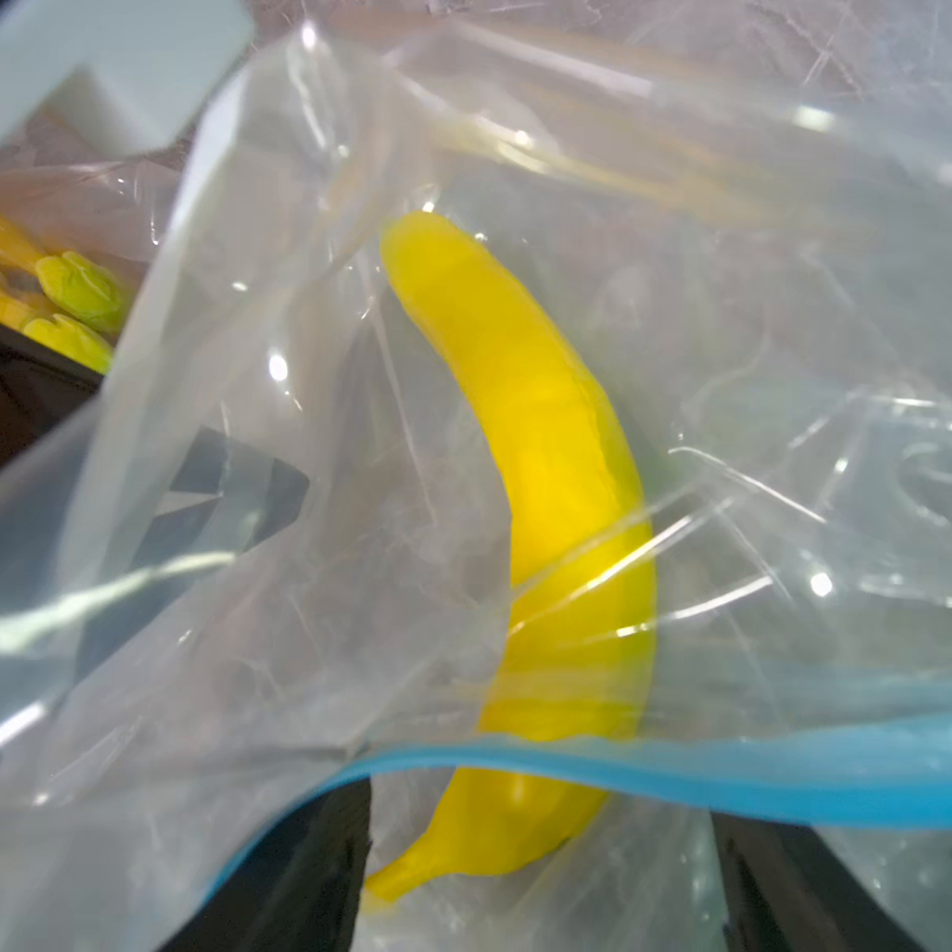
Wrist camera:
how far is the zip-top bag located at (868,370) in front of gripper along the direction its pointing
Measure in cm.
7.7 cm more.

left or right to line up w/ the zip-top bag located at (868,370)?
Confirmed: right.

